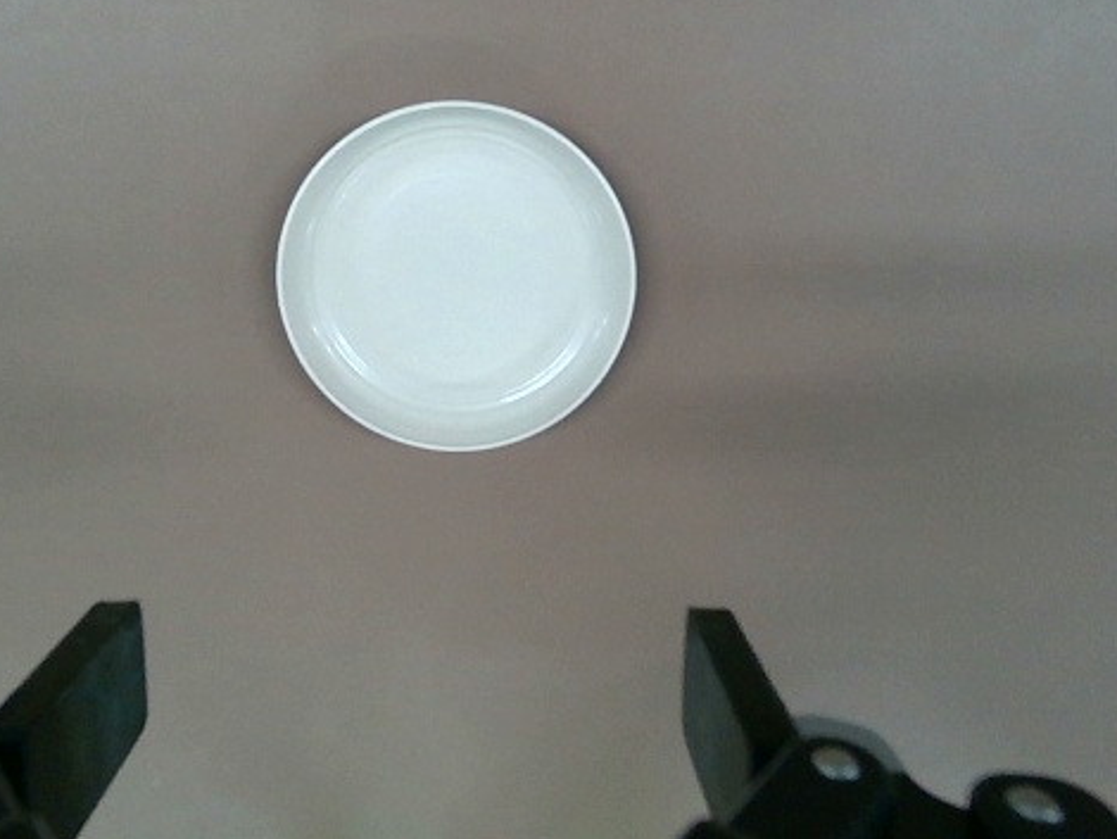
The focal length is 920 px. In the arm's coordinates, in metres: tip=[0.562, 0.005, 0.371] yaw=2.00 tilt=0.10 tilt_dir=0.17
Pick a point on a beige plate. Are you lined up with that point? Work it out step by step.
Beige plate: pixel (455, 274)
Spot straight below the gripper: (473, 262)
Offset right in the picture ≈ -0.011 m
Offset up in the picture ≈ -0.007 m
Picture right, in the arm's axes = (cos(yaw), sin(yaw)) = (cos(2.00), sin(2.00)) = (-0.416, 0.909)
Picture up, in the arm's axes = (-sin(yaw), cos(yaw)) = (-0.909, -0.416)
Move = offset right * picture right + offset up * picture up = -0.011 * (-0.416, 0.909) + (-0.007) * (-0.909, -0.416) = (0.011, -0.007) m
Target = tip + move = (0.562, 0.005) + (0.011, -0.007) = (0.573, -0.002) m
Distance to move = sqrt(0.011^2 + (-0.007)^2) = 0.013 m
Lined up (within 0.02 m)? 0.013 < 0.02, so yes
